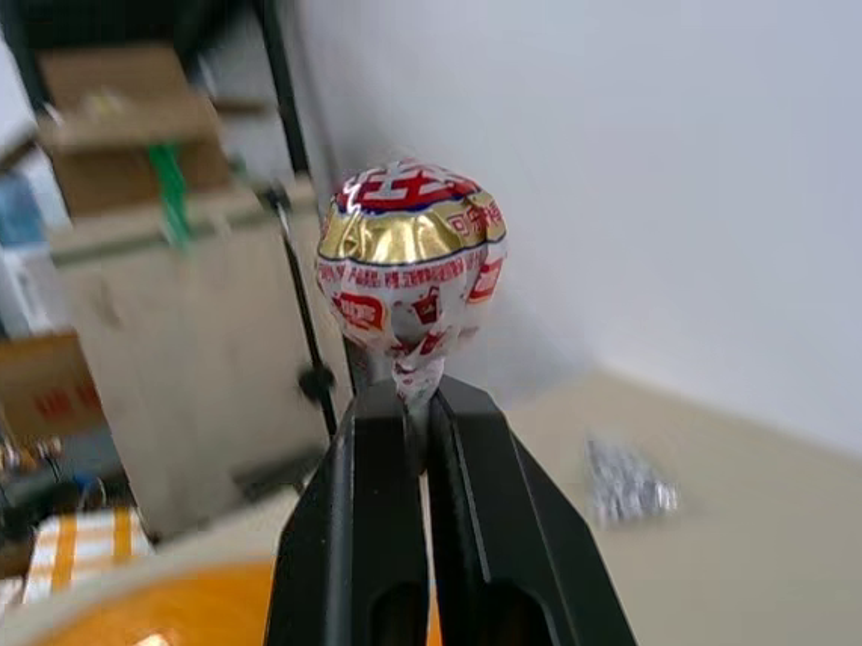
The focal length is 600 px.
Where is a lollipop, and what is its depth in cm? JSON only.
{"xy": [414, 255], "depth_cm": 7.4}
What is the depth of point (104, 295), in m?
0.855
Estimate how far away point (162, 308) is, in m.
0.888
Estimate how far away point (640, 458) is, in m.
0.506
